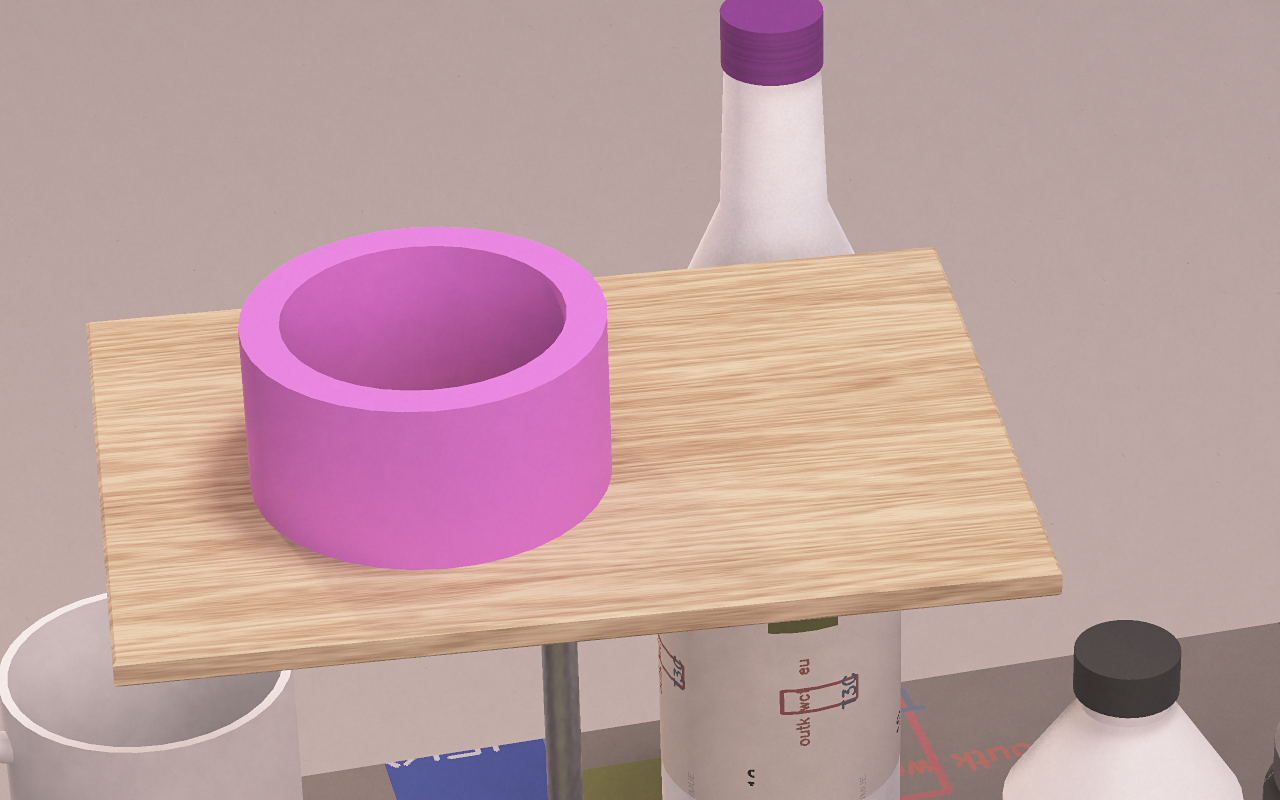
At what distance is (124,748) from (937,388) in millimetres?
292

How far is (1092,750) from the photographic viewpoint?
1.352 m

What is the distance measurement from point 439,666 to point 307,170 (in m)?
0.737

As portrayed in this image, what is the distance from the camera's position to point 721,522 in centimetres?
127.0

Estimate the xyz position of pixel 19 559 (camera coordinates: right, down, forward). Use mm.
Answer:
(-444, 114, 3454)

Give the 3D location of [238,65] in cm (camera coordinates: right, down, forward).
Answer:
(-34.2, -28.5, 411.2)

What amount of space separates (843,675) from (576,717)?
150 millimetres

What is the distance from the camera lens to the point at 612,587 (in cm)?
124.5

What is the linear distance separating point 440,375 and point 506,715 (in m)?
1.960

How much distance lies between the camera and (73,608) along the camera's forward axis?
4.998 feet

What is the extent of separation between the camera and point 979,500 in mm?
1276

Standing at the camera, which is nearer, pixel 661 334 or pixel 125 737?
pixel 661 334

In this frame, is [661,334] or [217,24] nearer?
[661,334]

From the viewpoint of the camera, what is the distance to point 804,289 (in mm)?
1375

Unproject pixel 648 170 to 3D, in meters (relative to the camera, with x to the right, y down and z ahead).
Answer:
(0.007, -0.187, 3.933)

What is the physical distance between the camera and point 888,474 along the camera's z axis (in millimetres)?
1289

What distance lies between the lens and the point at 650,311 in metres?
1.366

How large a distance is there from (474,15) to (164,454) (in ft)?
9.505

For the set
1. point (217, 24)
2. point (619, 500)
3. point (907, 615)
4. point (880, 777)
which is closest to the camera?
point (619, 500)

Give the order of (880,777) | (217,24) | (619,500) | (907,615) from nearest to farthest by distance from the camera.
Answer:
1. (619,500)
2. (880,777)
3. (907,615)
4. (217,24)

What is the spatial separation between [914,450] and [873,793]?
0.239 metres

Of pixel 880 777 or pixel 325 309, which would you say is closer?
pixel 325 309

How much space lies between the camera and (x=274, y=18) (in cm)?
418.7
